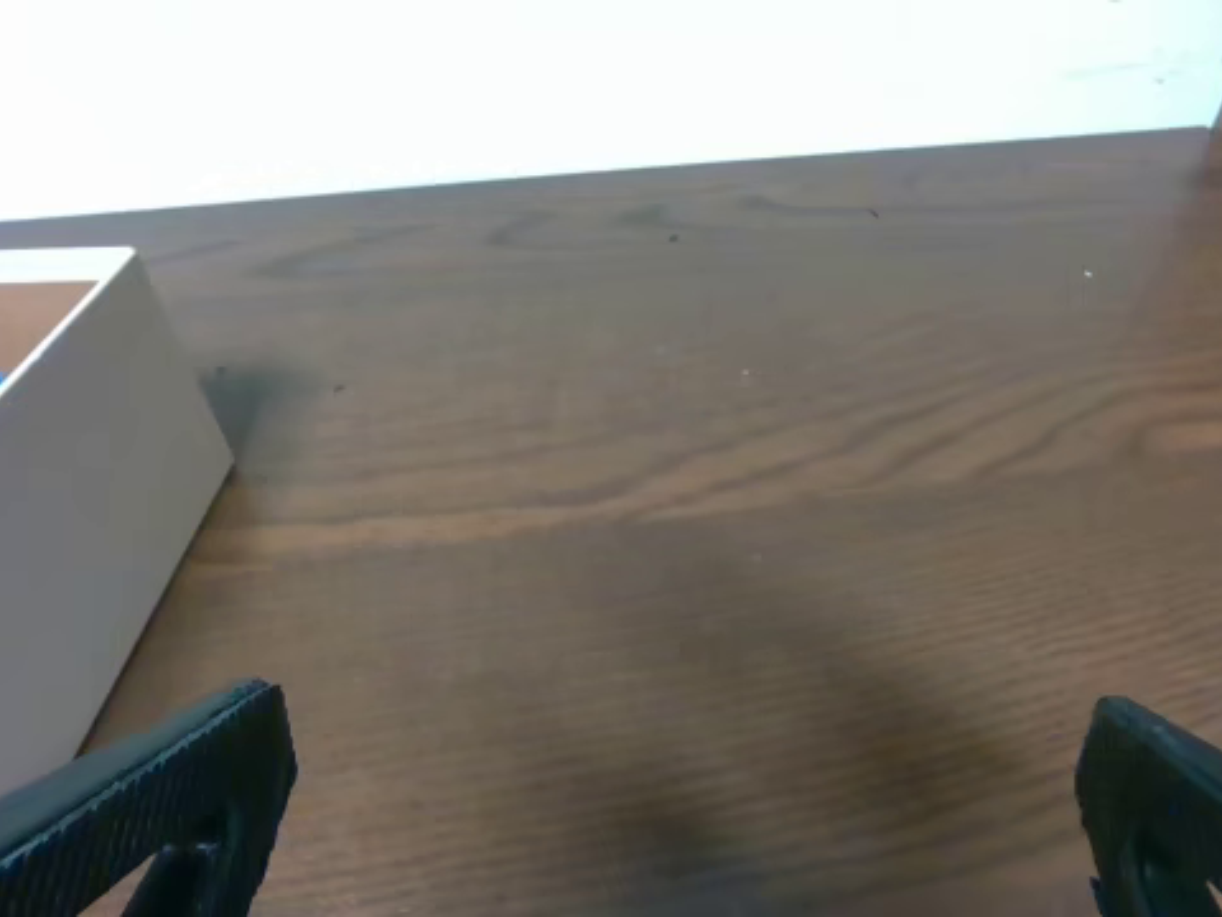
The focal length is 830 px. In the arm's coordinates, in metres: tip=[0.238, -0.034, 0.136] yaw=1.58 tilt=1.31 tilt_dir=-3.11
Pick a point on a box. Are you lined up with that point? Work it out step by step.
Box: at (44, 536)
Spot straight below the gripper: below the picture
Gap right in the picture ≈ -0.188 m
Gap up in the picture ≈ 0.116 m
Picture right, in the arm's axes = (cos(yaw), sin(yaw)) = (cos(1.58), sin(1.58)) = (-0.009, 1.000)
Picture up, in the arm's axes = (-sin(yaw), cos(yaw)) = (-1.000, -0.009)
Move = gap right * picture right + gap up * picture up = -0.188 * (-0.009, 1.000) + 0.116 * (-1.000, -0.009) = (-0.114, -0.189) m
New position = tip + move = (0.238, -0.034) + (-0.114, -0.189) = (0.124, -0.223) m
Distance to move = sqrt((-0.114)^2 + (-0.189)^2) = 0.221 m
Lined up (within 0.02 m)? 0.221 >= 0.02, so no
